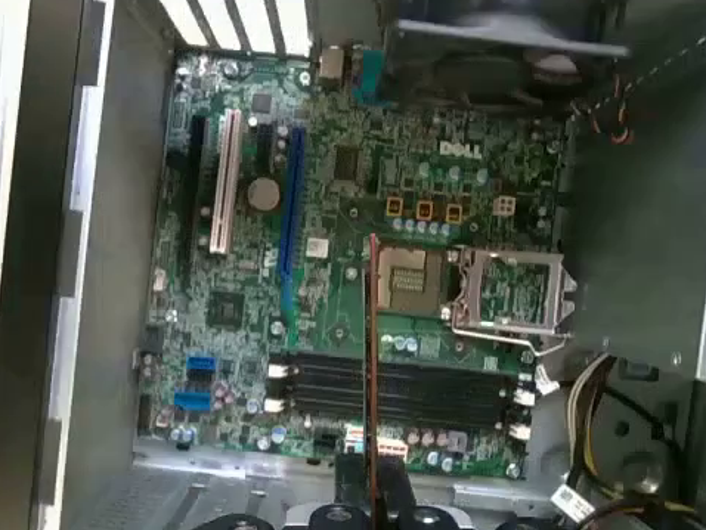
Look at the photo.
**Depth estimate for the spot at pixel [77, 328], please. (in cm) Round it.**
Estimated at 21cm.

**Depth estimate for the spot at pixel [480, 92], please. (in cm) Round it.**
Depth: 29cm.

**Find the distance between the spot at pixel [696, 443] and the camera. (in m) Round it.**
Approximately 0.37m.

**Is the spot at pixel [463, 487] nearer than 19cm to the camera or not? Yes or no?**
No.

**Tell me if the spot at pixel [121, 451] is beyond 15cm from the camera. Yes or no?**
Yes.

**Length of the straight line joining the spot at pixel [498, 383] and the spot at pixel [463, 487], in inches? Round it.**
That's roughly 3in.

